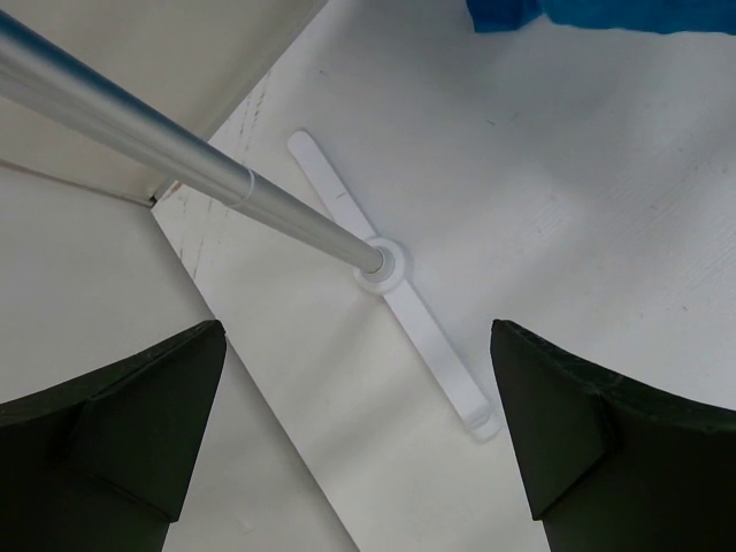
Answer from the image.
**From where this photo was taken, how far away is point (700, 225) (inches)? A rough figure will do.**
Roughly 14in from the viewpoint.

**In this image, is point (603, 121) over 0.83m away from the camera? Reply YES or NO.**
NO.

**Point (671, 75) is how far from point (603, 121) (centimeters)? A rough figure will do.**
About 6cm.

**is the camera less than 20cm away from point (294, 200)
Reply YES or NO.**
NO.

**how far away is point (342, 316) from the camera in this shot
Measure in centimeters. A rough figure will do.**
I'd estimate 48cm.

